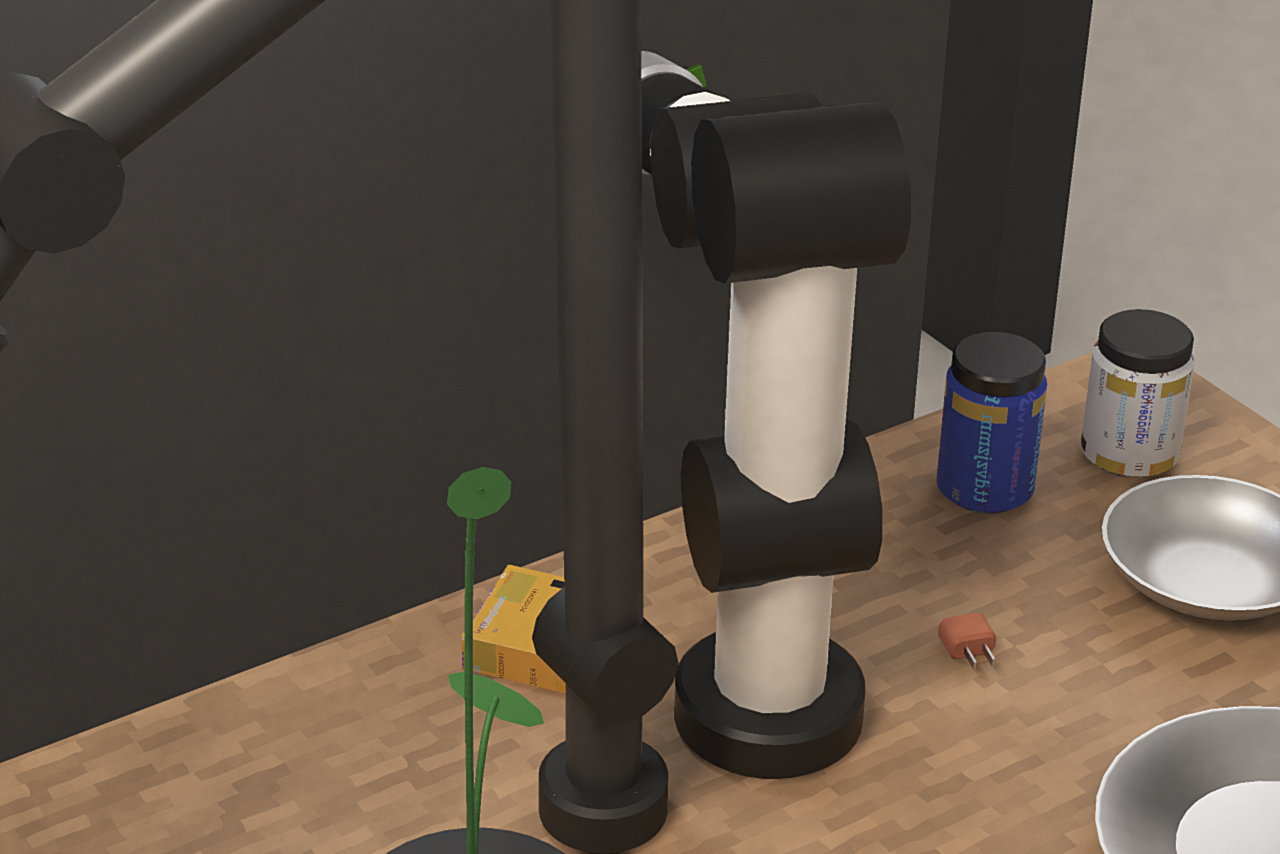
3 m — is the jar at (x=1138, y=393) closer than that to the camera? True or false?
true
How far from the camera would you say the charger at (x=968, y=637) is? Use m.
1.71
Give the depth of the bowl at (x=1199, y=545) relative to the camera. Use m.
1.82
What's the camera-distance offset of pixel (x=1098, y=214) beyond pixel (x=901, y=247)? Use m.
2.33
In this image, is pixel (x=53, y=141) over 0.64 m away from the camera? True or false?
true
